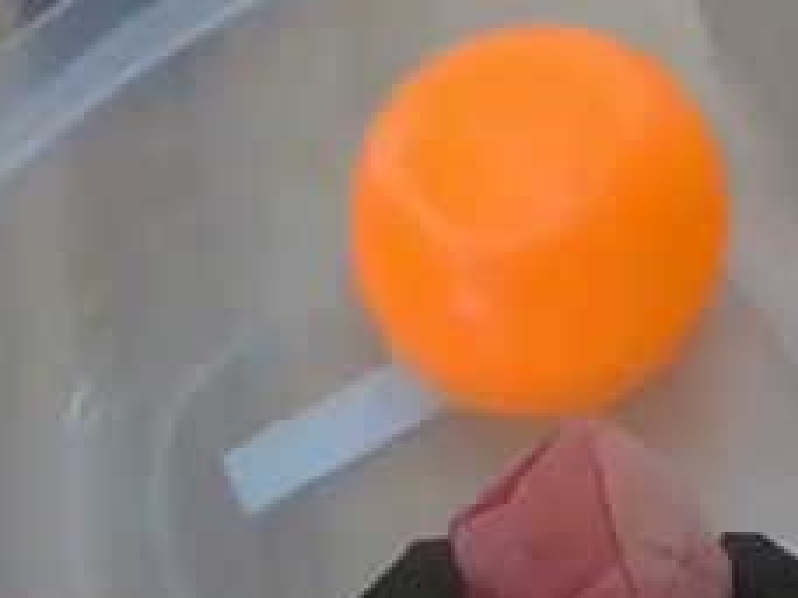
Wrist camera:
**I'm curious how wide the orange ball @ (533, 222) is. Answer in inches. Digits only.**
2.0

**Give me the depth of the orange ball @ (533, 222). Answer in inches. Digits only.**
5.5

